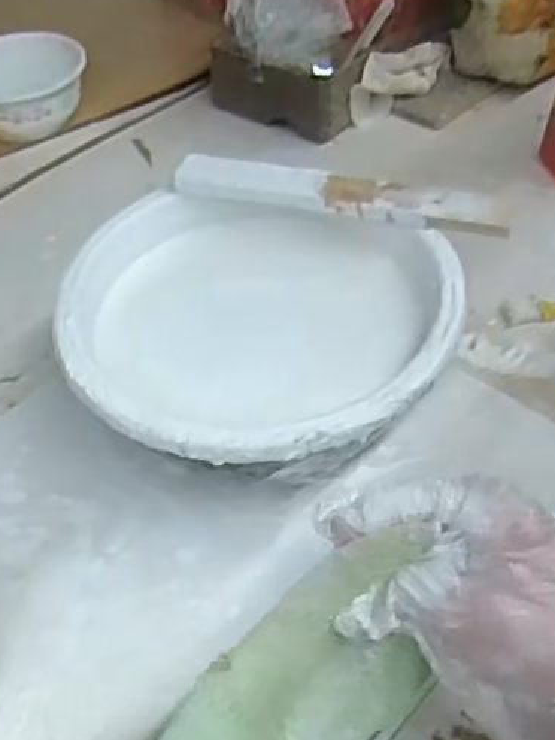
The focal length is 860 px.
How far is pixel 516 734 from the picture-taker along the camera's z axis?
30.5 centimetres

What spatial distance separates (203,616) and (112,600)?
0.05 metres

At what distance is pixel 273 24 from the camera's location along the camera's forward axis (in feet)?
2.35

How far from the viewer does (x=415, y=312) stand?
50.3 centimetres

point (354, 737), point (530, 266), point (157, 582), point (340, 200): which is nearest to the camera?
point (354, 737)

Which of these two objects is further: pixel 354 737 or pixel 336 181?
pixel 336 181

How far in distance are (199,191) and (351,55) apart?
0.876 feet

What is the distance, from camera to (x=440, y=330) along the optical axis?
0.45 metres

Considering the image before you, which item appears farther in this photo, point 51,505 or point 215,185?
point 215,185

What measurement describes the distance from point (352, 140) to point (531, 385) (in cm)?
30.9

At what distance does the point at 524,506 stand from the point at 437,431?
0.568ft

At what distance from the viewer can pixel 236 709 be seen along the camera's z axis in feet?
1.02

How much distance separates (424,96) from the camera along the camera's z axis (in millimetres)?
776

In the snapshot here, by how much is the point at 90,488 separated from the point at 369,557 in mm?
210

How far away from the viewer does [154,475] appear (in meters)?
0.49

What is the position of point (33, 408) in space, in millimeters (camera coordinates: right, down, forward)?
(-153, 24, 532)

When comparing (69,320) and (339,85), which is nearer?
(69,320)

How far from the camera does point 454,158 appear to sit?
2.403 feet

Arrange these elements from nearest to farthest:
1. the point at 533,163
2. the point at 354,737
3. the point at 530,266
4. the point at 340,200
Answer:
the point at 354,737
the point at 340,200
the point at 530,266
the point at 533,163

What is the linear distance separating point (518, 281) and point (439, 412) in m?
0.14

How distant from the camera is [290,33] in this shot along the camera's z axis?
0.73 meters

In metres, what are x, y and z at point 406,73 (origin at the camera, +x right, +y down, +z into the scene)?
(0.108, -0.248, 0.752)

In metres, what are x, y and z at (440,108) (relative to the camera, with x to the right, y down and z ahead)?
(0.140, -0.225, 0.772)
